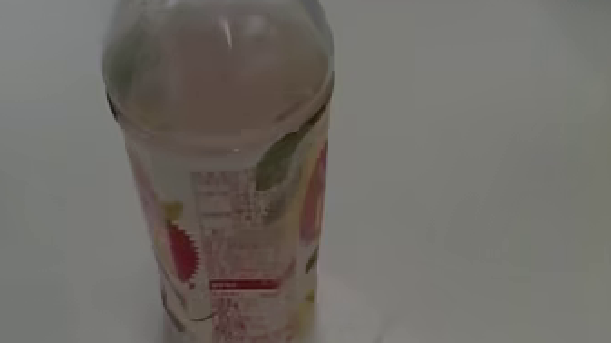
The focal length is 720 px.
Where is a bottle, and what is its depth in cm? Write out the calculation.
Position in the image: (220, 82)
Edge pixels: (102, 70), (331, 88)
Size in the image = √((331 − 102)² + (88 − 70)²) = 230 px
True size ≈ 6.3 cm
Distance = focal length × true size ÷ size in the image = 720 × 6.3 ÷ 230 = 19.7 cm
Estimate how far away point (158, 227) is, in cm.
23.6
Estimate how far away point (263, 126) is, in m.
0.191
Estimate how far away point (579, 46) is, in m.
0.423
